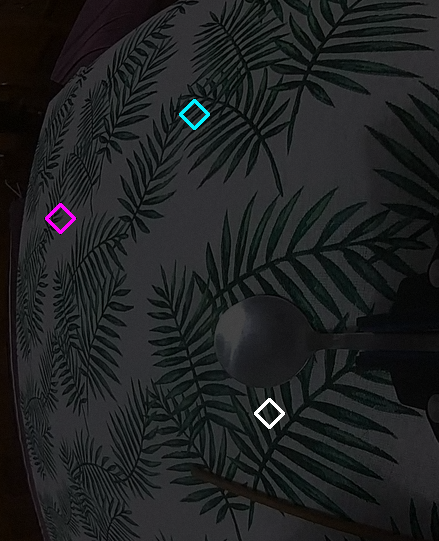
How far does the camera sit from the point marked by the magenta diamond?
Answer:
It's about 37.6 cm away.
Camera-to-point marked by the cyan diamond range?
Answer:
I'd say 22.4 cm.
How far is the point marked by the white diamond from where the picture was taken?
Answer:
It's 16.4 cm away.
